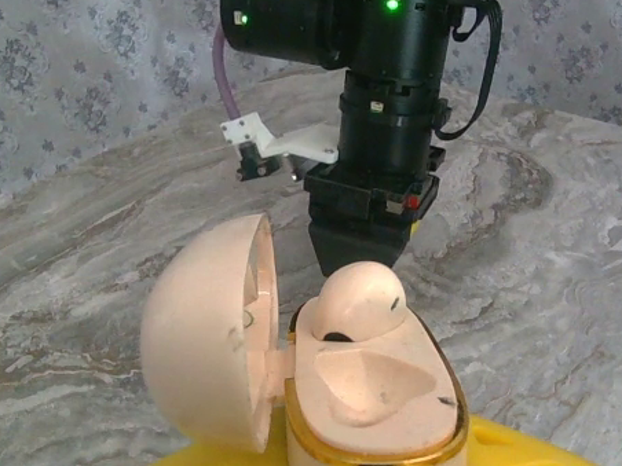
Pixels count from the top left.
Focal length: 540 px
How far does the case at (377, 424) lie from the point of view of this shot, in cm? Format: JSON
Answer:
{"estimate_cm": 6}
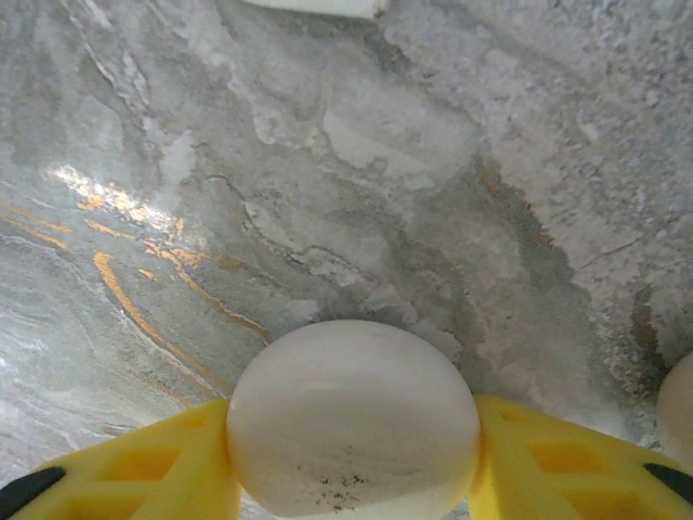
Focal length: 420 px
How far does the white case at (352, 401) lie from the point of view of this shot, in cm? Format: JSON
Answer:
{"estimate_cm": 7}
